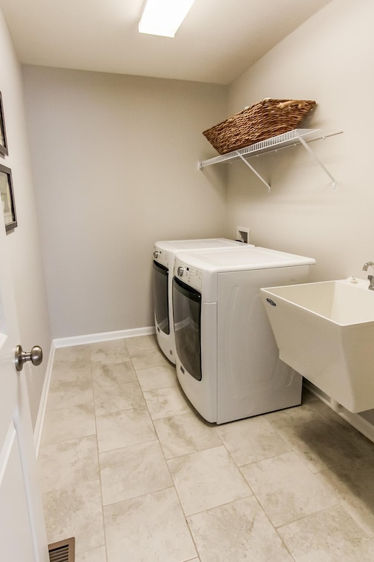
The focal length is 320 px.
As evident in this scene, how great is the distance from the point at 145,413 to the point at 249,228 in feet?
5.59

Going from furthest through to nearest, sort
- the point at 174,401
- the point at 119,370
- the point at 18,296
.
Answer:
the point at 119,370 → the point at 174,401 → the point at 18,296

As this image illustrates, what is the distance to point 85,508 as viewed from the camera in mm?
1450

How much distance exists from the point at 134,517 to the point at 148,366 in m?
1.26

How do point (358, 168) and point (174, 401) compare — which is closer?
point (358, 168)

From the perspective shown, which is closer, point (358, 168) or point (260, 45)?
point (358, 168)

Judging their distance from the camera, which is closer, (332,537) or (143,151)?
(332,537)

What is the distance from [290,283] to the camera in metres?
1.85

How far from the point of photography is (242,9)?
1.78 metres

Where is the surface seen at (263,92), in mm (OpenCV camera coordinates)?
(590, -1450, 2400)

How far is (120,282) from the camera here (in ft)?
10.00

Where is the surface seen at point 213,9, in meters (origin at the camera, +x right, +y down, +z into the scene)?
(0.15, -1.55, 1.76)

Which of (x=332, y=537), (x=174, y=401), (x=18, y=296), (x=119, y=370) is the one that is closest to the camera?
(x=332, y=537)

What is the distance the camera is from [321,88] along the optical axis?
1.85 metres

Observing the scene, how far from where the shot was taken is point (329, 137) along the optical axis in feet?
6.01

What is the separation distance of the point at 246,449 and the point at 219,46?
258 cm

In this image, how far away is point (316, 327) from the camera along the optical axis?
129cm

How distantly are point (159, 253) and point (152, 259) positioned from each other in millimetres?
461

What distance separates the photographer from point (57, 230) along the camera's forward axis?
2.76 metres

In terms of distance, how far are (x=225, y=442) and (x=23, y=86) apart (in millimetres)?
2883

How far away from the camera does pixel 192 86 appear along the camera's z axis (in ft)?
9.32

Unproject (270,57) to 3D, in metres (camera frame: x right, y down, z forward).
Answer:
(0.61, -1.64, 2.28)

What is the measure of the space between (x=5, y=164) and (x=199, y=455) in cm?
180
